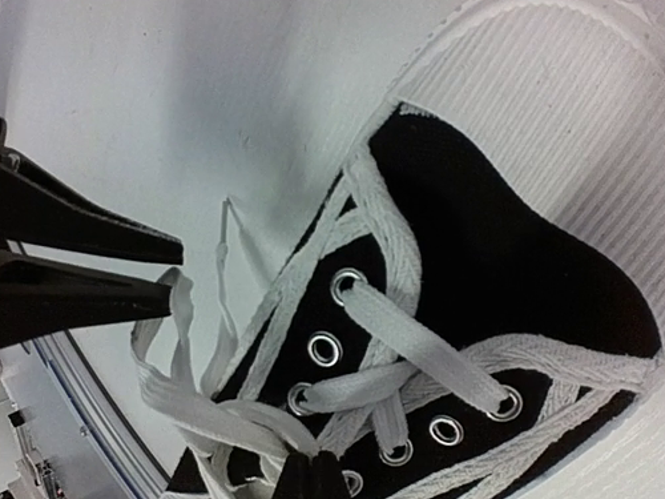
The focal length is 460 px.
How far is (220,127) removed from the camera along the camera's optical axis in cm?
18.0

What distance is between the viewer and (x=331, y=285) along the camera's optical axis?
9.9 centimetres

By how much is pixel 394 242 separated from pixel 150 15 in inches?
7.09

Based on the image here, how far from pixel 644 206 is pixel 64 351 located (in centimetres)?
43.9

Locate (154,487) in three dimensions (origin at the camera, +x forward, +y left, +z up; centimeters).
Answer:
(32.3, 14.4, -19.7)

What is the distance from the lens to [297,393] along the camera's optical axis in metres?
0.106

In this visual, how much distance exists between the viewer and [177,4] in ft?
0.586

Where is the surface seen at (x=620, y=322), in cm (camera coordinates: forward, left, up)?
(7.4, -5.4, -1.4)

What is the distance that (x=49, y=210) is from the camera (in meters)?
0.100

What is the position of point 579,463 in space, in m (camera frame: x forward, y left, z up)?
(0.123, -0.080, -0.069)

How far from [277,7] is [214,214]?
92 mm

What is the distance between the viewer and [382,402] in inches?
3.98

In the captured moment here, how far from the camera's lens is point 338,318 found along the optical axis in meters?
0.099

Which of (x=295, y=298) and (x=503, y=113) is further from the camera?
(x=295, y=298)

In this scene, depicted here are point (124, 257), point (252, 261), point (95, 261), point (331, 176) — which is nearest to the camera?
point (124, 257)

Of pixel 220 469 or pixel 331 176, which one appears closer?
pixel 220 469

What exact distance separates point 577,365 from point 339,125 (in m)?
0.103

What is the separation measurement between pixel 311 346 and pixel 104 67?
218 mm

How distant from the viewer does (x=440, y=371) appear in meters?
0.089

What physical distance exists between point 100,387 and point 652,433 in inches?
15.38

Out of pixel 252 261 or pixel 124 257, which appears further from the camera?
pixel 252 261

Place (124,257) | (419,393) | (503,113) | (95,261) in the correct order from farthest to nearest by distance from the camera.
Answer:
1. (95,261)
2. (124,257)
3. (419,393)
4. (503,113)

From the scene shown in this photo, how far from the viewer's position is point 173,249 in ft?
0.427
